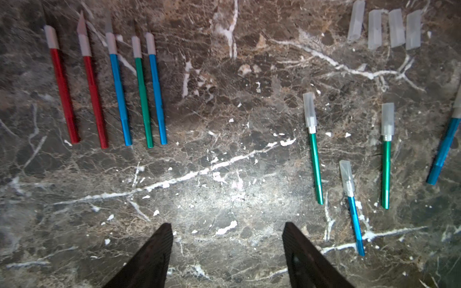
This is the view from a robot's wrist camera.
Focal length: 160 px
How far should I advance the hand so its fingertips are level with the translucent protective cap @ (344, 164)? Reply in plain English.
4.5in more.
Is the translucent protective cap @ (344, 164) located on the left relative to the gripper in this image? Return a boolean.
false
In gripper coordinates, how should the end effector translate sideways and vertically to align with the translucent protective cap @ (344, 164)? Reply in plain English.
Move 6.2in right and 1.4in down.
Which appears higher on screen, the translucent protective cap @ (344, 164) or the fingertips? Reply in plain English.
In the picture, the translucent protective cap @ (344, 164) appears higher than the fingertips.
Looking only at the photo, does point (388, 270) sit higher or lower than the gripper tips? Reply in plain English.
In the photo, point (388, 270) appears lower than the gripper tips.
